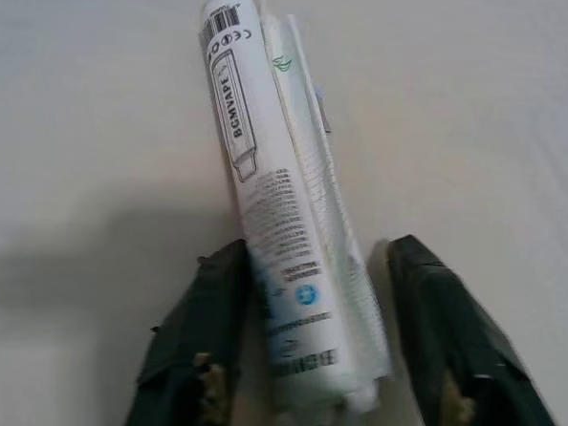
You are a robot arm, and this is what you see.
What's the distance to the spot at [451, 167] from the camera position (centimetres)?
roughly 11.6 cm

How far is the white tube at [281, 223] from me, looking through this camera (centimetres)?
roughly 9.4 cm

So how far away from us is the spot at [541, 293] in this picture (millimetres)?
roughly 107 mm

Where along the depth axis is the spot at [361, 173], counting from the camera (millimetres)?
roughly 104 mm

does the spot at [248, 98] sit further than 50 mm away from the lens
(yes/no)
yes

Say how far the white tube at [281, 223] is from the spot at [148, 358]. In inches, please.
roughly 1.7 in

